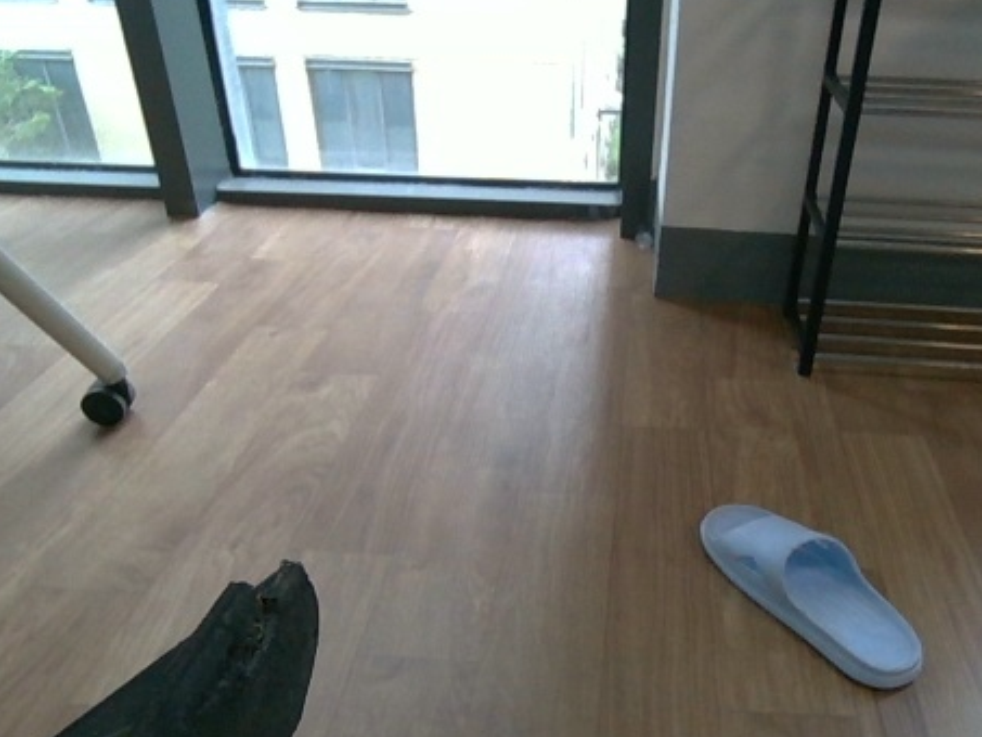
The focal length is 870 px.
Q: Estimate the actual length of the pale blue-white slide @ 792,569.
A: 23.6 centimetres.
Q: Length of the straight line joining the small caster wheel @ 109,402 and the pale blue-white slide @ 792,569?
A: 81.8 centimetres.
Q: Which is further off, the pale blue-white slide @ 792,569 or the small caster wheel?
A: The small caster wheel.
